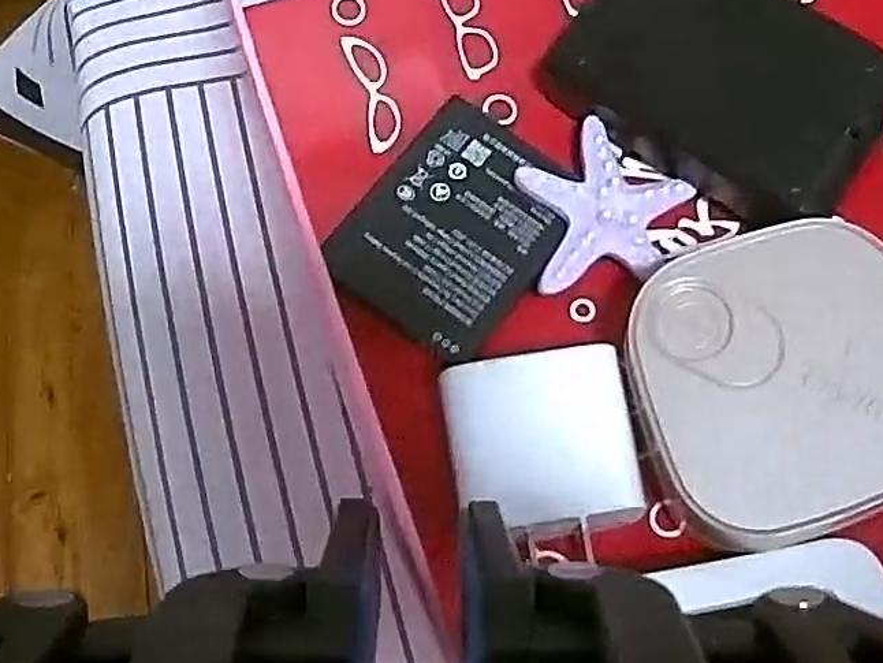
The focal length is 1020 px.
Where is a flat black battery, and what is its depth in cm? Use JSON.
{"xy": [444, 245], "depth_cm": 26.7}
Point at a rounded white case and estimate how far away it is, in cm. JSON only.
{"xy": [793, 388], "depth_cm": 22.4}
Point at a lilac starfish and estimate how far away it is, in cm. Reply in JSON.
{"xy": [602, 204], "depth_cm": 26.6}
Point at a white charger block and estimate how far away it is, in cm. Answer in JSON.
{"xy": [540, 429], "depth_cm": 23.2}
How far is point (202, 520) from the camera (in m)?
0.26
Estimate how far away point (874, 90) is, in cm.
25.4
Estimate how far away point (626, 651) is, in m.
0.08
